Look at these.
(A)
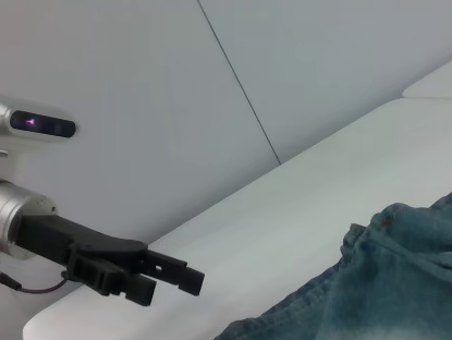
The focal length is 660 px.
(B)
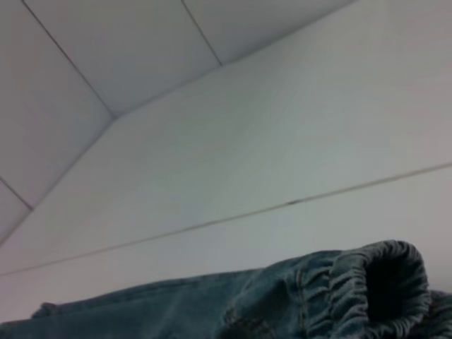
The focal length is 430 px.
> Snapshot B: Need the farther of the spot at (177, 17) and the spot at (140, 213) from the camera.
spot at (177, 17)
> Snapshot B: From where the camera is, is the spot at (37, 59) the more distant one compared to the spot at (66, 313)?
yes
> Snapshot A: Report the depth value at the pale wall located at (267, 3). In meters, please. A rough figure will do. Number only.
0.89
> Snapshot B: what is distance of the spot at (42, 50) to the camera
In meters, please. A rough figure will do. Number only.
1.03
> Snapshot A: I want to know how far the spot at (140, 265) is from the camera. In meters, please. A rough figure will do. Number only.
0.55
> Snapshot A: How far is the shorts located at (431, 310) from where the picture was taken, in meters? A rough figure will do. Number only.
0.45
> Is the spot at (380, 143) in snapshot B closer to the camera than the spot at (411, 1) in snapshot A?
yes
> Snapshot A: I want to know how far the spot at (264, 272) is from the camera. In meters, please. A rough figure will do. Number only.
0.63
